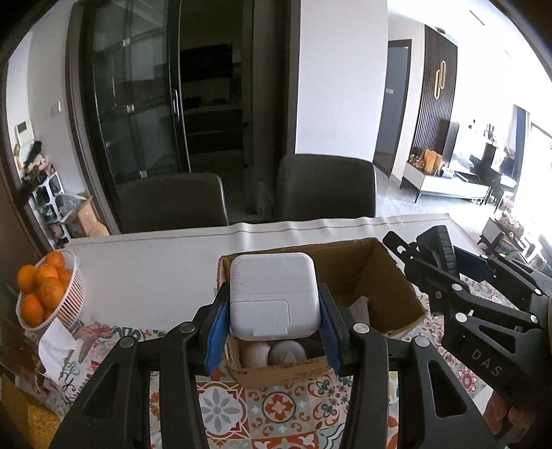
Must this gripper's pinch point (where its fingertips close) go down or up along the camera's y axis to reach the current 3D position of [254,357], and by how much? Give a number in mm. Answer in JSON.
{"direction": "down", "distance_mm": 140}

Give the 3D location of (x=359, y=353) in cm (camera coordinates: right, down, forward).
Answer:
(3.1, 4.2, 6.3)

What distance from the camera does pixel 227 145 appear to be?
2955 mm

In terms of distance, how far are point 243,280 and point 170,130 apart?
1.45 m

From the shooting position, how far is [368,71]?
0.96 meters

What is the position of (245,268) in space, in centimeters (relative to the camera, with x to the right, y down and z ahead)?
(-1.4, 1.7, 10.5)

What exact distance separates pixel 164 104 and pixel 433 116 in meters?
2.95

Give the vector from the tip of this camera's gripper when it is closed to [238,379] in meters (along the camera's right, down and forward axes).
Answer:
(-0.040, 0.129, 0.068)

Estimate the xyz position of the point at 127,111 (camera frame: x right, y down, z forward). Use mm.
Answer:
(-996, -839, 1002)

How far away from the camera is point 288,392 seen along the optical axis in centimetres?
26.0

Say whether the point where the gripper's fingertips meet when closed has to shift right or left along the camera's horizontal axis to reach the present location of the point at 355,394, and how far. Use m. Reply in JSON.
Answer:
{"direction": "right", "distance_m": 0.024}

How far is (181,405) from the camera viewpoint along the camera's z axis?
1.57 inches

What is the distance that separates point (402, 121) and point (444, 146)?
751 mm

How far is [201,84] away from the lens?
2356 millimetres

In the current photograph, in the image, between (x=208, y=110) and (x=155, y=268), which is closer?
(x=155, y=268)

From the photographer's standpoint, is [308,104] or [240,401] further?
[308,104]

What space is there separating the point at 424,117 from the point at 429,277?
9.548 feet

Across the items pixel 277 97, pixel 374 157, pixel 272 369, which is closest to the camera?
pixel 272 369

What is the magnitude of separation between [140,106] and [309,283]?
155.2cm

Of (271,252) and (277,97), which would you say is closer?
(271,252)

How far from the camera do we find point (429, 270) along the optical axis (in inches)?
4.50

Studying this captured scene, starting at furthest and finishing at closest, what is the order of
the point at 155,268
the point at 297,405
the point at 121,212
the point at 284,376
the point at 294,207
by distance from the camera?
the point at 294,207
the point at 121,212
the point at 155,268
the point at 297,405
the point at 284,376

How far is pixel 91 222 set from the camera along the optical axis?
4.094 ft

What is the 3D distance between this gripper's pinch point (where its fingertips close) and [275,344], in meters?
0.19

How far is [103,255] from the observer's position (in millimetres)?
462

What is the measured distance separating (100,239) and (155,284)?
0.32 meters

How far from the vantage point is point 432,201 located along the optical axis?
2.26 m
